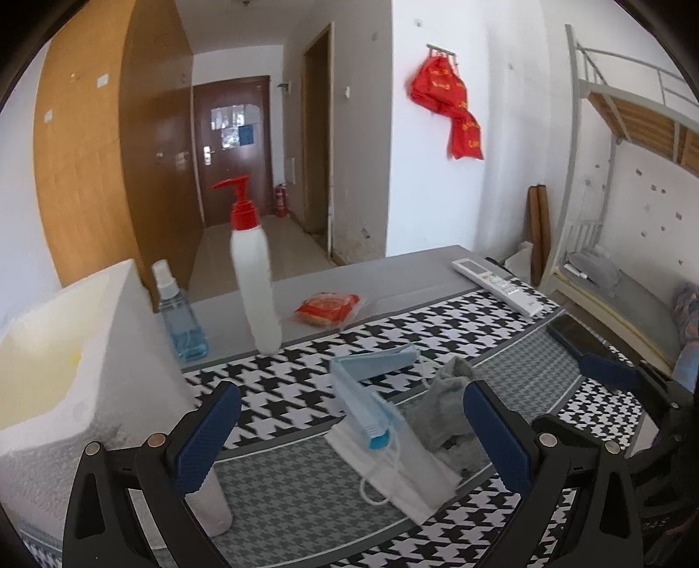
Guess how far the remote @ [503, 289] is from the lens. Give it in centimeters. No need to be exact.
40 centimeters.
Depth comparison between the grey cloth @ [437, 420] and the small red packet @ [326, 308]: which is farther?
The small red packet.
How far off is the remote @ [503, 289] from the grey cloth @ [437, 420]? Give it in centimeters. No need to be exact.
29 centimeters.
